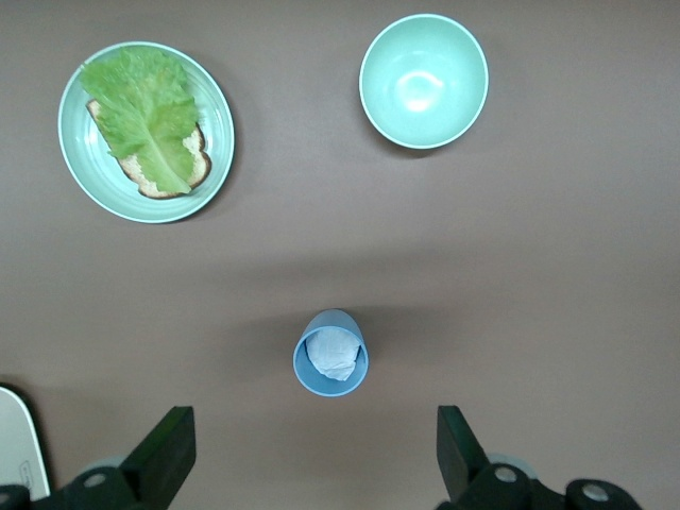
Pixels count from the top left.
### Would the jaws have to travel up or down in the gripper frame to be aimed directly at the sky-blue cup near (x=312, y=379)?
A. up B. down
B

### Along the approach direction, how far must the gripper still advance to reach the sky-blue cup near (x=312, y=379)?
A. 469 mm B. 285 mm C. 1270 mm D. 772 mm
B

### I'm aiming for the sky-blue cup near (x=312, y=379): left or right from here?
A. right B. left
B

